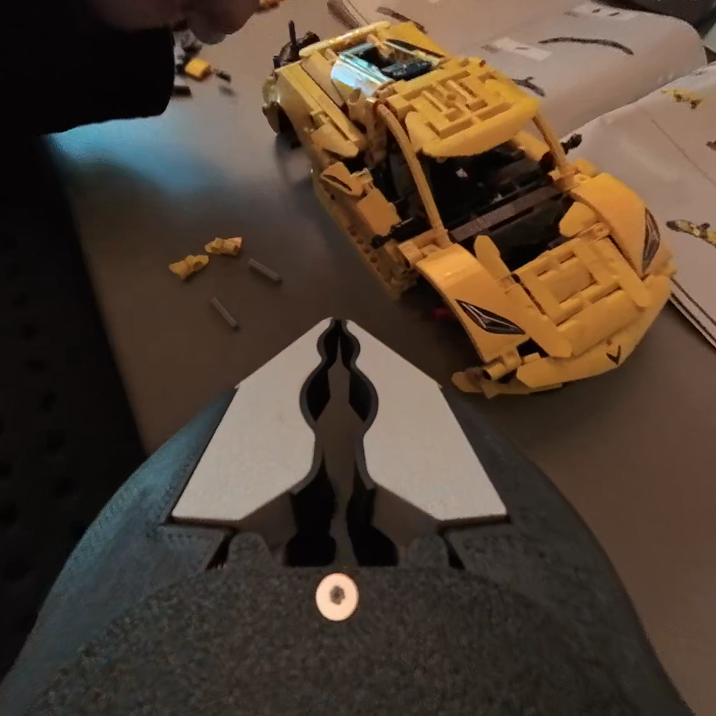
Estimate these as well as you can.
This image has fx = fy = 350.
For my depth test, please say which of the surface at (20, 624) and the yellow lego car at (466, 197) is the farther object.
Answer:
It's the yellow lego car at (466, 197).
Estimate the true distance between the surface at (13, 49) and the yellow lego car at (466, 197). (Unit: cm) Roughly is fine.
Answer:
Roughly 24cm.
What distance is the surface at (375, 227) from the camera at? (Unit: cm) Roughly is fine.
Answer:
Depth: 18cm.
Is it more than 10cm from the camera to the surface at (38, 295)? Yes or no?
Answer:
yes
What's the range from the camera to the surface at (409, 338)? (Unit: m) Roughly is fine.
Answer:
It's roughly 0.20m from the lens.
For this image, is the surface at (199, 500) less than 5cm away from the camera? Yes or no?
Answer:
no
